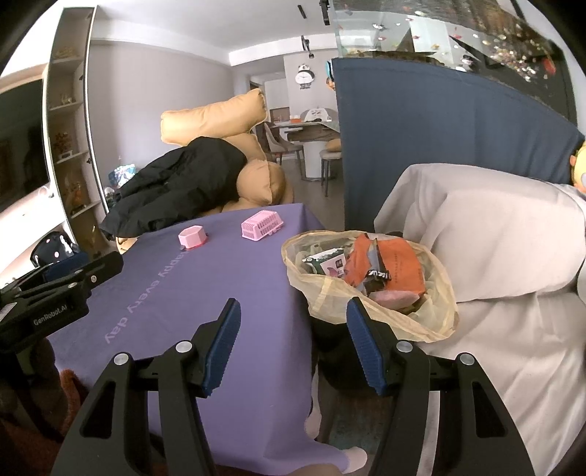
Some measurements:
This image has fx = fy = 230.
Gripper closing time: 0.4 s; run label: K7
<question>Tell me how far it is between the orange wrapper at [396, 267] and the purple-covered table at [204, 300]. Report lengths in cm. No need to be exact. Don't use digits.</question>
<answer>twenty-nine centimetres</answer>
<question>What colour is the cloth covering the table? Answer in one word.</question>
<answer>Purple</answer>
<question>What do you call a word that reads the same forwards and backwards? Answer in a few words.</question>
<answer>It's called a palindrome.</answer>
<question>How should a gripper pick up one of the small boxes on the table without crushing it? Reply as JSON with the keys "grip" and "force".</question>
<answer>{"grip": "close the jaws on two opposite sides", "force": "light"}</answer>
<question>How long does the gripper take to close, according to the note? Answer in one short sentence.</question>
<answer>The gripper takes 0.4 s to close.</answer>
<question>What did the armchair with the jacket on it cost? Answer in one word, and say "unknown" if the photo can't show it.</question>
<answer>Unknown</answer>
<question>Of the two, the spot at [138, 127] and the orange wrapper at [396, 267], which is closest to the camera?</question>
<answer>the orange wrapper at [396, 267]</answer>
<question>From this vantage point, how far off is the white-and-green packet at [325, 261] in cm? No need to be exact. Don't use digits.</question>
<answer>thirty-seven centimetres</answer>
